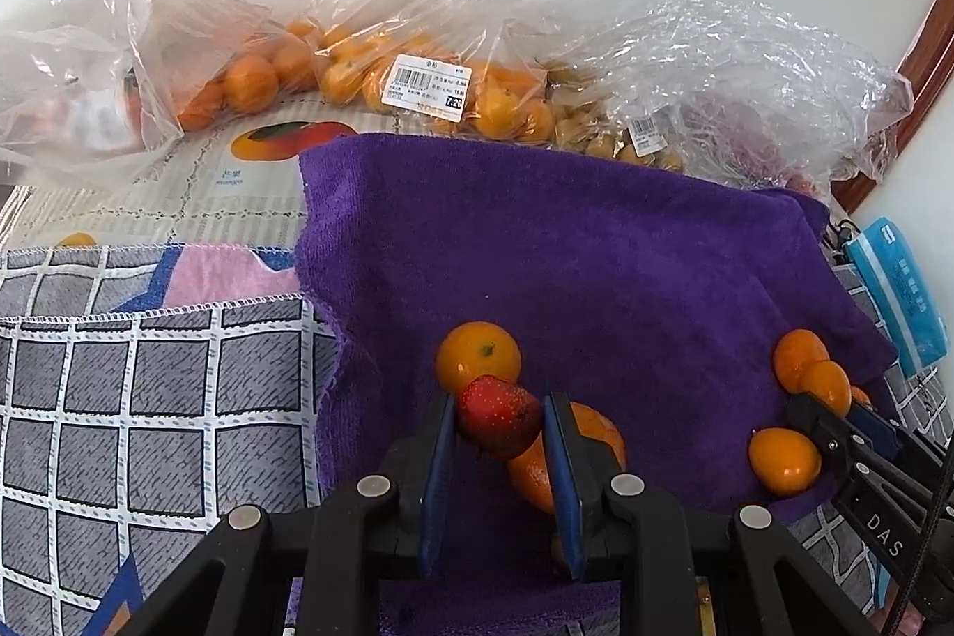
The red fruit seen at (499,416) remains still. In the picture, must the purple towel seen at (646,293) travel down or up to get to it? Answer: down
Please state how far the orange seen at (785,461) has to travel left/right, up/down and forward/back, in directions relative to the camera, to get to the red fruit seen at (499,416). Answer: 132 millimetres to the left, 45 millimetres up, 45 millimetres back
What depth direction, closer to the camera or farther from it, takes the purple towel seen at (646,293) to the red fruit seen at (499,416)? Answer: closer
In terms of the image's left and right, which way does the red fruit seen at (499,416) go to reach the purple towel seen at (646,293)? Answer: right
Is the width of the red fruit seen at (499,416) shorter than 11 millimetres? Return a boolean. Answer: false
